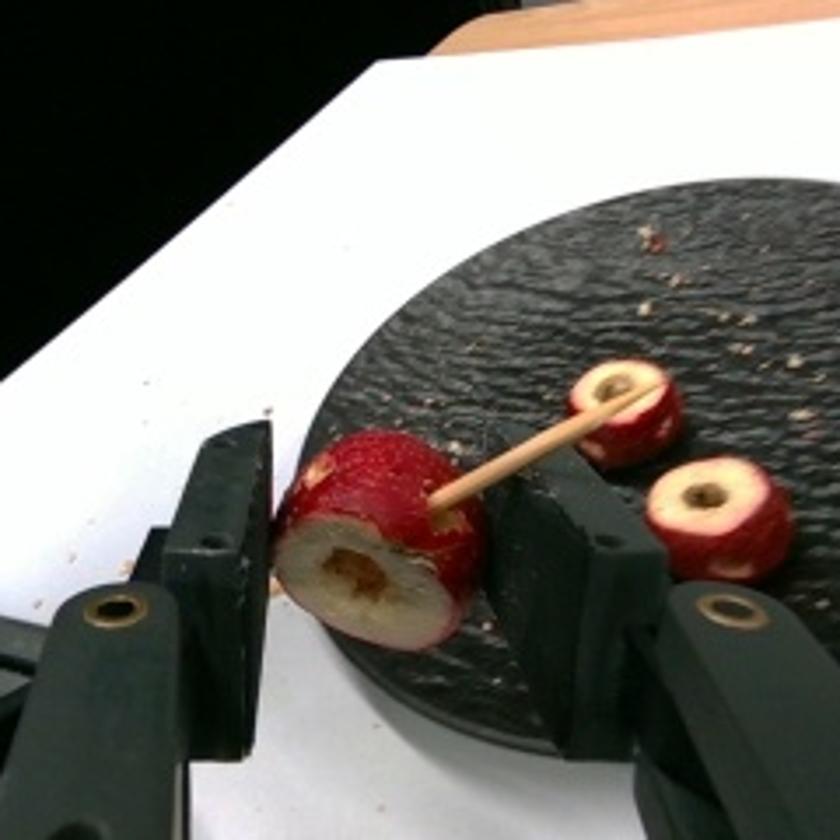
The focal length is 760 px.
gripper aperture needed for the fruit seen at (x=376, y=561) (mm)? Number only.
26

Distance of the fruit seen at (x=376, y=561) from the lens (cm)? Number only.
9.2

